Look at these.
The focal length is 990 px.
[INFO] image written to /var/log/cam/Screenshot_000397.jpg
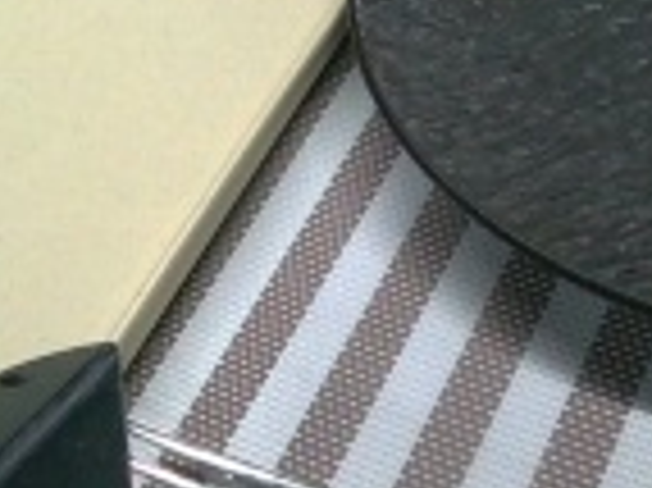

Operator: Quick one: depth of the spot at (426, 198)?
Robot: 8.4 inches.
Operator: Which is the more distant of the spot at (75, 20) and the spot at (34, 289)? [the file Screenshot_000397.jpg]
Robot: The spot at (75, 20).
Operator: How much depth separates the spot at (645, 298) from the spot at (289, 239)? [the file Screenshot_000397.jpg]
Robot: 2.1 inches.
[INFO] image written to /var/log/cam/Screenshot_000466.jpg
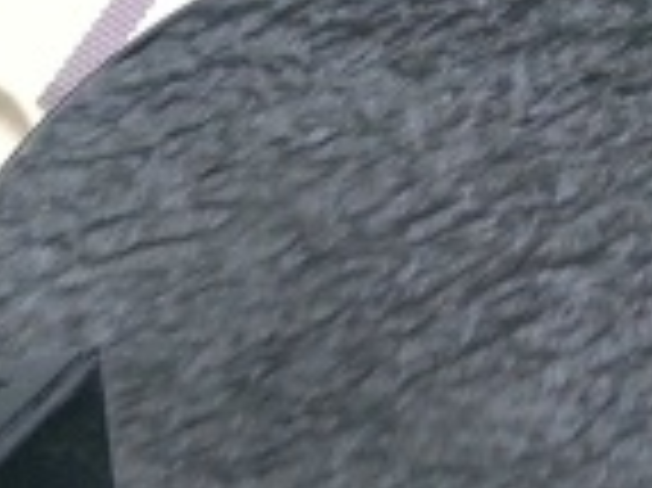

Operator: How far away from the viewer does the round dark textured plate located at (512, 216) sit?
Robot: 7.3 inches.
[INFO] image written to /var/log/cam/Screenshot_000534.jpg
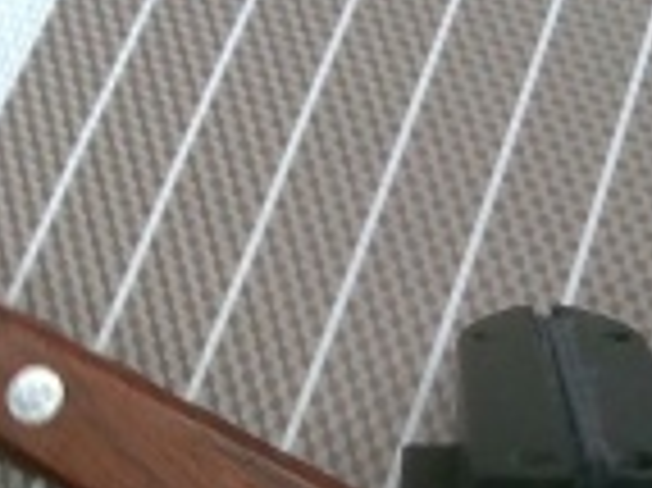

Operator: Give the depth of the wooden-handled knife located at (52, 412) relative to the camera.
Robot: 4.2 inches.
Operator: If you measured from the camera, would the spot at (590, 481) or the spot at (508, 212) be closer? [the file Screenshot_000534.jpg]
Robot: The spot at (590, 481).
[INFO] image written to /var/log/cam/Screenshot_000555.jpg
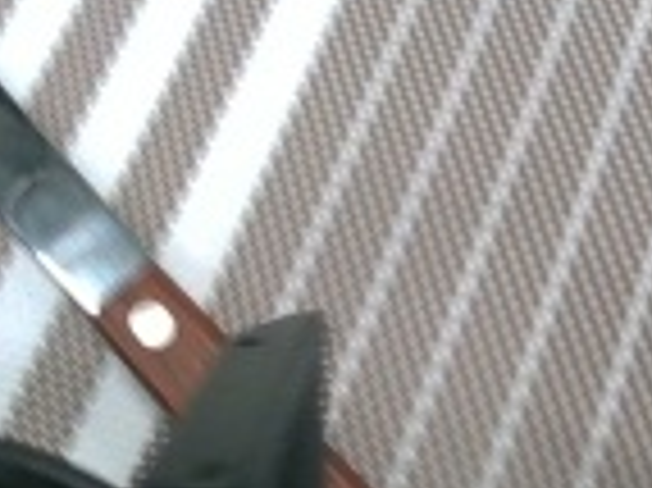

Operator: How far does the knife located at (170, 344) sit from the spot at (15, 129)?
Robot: 1.9 inches.
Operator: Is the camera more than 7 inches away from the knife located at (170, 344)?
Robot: Nope.
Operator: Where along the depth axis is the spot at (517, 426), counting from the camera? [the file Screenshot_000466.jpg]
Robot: 6.5 inches.
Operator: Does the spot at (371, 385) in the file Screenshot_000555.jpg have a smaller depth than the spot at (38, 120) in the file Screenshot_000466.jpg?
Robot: Yep.
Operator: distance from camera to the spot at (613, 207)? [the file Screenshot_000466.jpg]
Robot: 7.1 inches.
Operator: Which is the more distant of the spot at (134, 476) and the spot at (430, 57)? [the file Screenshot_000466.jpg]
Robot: The spot at (430, 57).
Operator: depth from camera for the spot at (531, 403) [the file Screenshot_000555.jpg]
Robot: 5.5 inches.
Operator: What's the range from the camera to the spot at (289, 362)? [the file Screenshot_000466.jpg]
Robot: 7.1 inches.
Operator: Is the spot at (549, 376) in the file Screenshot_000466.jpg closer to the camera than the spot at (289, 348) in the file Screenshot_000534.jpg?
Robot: Nope.
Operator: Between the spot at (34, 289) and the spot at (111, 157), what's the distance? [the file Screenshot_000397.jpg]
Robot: 1.5 inches.
